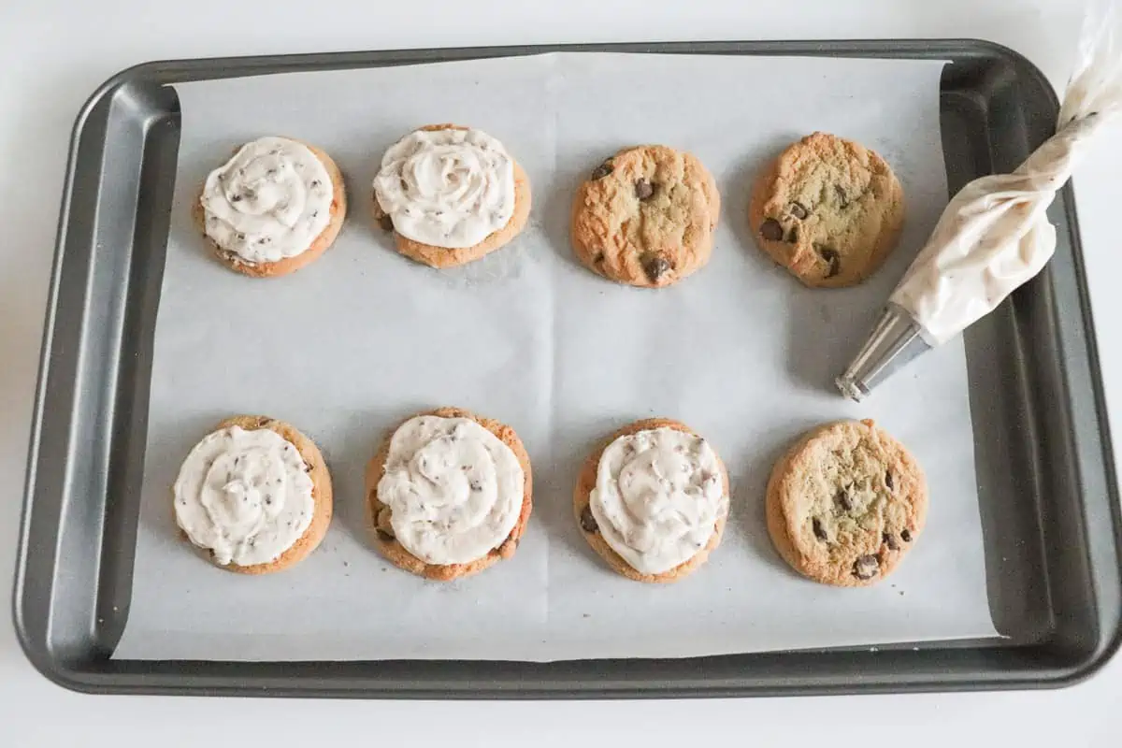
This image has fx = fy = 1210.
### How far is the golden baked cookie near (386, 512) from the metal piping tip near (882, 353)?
20.8 centimetres

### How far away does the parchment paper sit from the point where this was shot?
50.1 centimetres

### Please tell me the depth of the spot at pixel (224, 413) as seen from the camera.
49.9 centimetres

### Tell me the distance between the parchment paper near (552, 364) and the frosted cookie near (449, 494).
7.1 centimetres

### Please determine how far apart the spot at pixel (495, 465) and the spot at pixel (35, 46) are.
29.5 centimetres

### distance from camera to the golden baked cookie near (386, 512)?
48.1 centimetres

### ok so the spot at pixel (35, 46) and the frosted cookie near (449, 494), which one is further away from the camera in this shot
The spot at pixel (35, 46)

